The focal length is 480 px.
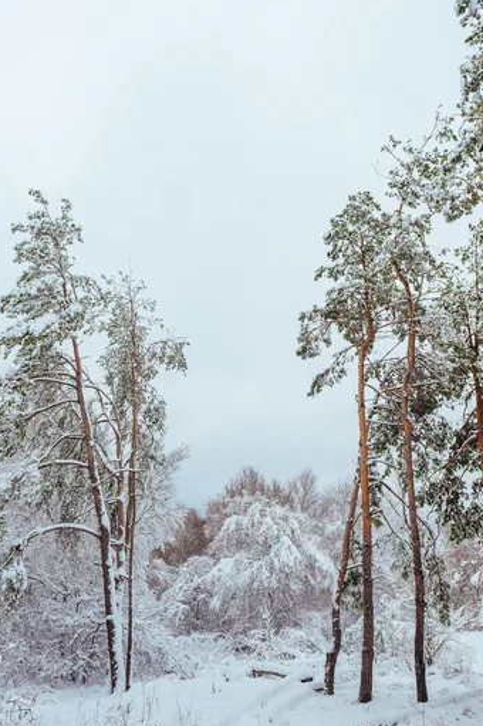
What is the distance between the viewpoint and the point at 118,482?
13.4m

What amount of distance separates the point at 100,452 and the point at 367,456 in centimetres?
703

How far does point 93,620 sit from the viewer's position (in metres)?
13.9

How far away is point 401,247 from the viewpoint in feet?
32.2

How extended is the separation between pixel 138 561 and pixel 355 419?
10.6m

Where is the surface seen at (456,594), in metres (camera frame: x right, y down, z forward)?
(10.75, 11.59, 24.18)

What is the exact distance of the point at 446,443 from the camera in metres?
11.0

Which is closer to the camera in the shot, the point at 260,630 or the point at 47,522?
the point at 47,522

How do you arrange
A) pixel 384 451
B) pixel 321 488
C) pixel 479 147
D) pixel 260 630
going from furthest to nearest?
1. pixel 321 488
2. pixel 260 630
3. pixel 384 451
4. pixel 479 147

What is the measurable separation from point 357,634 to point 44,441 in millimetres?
11135

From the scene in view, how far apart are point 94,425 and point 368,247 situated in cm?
855

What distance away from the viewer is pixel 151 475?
16763 millimetres

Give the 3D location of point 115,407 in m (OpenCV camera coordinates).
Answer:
(-3.39, 1.19, 12.94)

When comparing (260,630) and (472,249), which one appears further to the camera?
(260,630)

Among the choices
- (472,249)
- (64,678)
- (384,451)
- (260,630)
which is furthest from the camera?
(260,630)

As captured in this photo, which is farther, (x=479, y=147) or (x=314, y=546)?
(x=314, y=546)

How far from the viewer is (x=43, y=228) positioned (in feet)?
40.2

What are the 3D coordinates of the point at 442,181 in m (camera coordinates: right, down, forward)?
(2.97, -2.68, 7.29)

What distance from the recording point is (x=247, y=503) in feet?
81.4

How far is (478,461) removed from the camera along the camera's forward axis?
9.79 meters

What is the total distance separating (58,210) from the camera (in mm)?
12478

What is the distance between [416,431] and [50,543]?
38.1 ft

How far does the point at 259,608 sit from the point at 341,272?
16574mm
